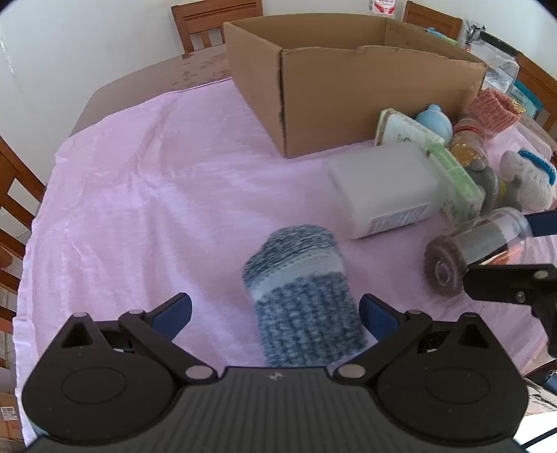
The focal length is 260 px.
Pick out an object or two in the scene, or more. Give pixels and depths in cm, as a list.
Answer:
- pink cloth (139, 195): 21.6 cm
- white plastic box (386, 188): 16.0 cm
- open cardboard box (348, 87): 18.3 cm
- blue knitted sleeve (303, 296): 12.4 cm

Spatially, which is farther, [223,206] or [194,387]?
[223,206]

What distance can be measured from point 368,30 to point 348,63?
28.0 cm

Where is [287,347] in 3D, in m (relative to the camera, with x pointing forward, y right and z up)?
(0.121, 0.006, -0.057)

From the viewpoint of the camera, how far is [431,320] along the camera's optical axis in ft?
0.27

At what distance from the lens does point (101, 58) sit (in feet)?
2.34

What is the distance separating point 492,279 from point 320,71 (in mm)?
177

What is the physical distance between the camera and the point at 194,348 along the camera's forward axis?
0.471 ft

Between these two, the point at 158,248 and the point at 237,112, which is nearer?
the point at 158,248

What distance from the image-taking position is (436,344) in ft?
0.26

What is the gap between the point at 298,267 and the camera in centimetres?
12.8

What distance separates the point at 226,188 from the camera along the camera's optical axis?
21.6cm

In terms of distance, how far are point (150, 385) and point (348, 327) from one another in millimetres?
97

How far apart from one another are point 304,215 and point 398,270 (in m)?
0.08

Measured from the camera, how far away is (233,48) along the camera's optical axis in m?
0.26

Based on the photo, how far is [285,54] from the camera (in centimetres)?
15.0

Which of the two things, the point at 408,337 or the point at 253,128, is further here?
the point at 253,128

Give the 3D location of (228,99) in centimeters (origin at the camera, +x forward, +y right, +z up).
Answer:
(31.3, -6.4, 18.1)
